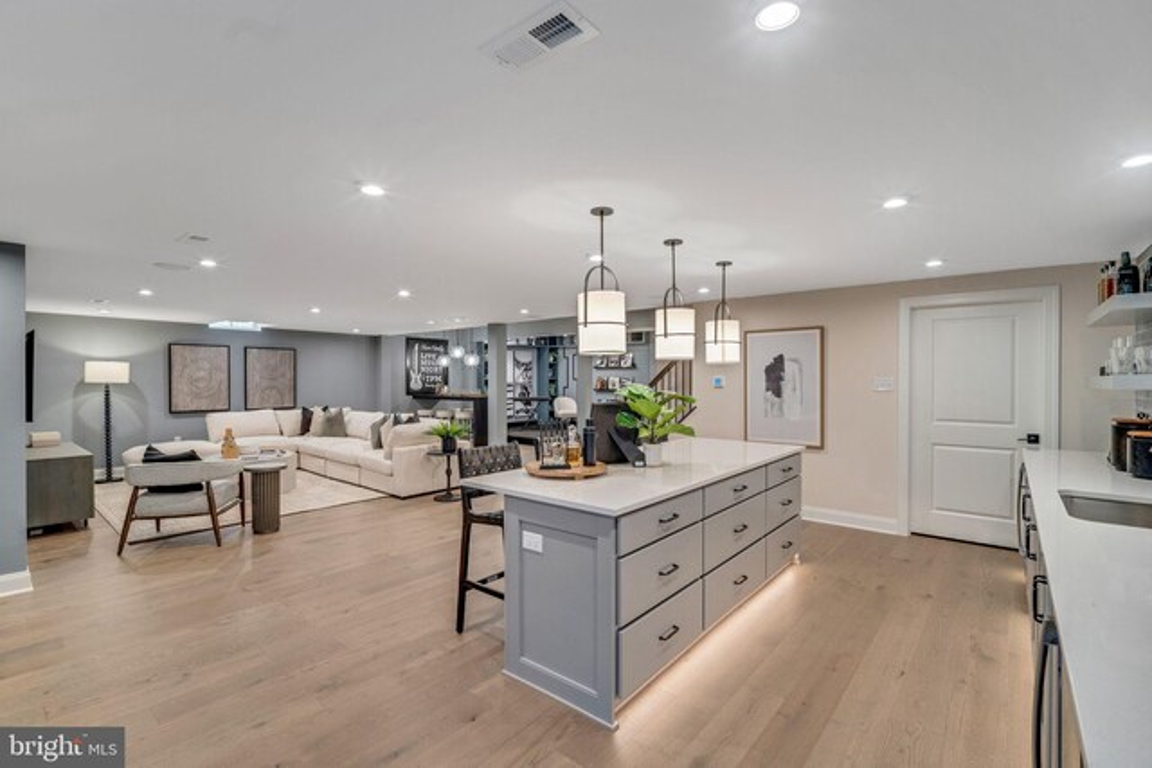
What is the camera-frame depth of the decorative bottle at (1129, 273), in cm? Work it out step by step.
Opposite edges: (1126, 251), (1126, 294)
True span across the view ≈ 23.1 cm
Span in the image = 294 - 251 = 43 px
Focal length ≈ 550 px
Distance from the camera = focal length · true span / span in the image = 550 · 23.1 / 43 = 295.5 cm
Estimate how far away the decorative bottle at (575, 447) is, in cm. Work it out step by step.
Opposite edges: (574, 423), (574, 466)
True span across the view ≈ 23.3 cm
Span in the image = 466 - 423 = 43 px
Distance from the camera = focal length · true span / span in the image = 550 · 23.3 / 43 = 298.0 cm
